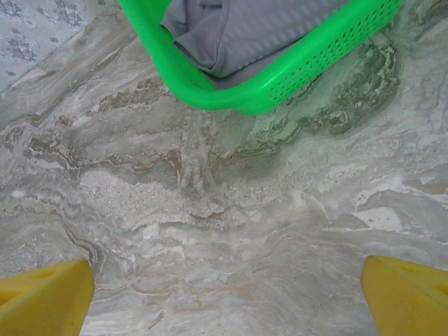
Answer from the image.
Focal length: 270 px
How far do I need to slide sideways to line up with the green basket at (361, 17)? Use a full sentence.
The side-to-side move that centers the gripper on the green basket is 9.8 cm right.
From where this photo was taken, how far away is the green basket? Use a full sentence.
The green basket sits 19.4 cm from the camera.
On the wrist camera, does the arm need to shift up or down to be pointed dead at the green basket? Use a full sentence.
Per the wrist feed, pointing the jaws at the green basket needs a move up.
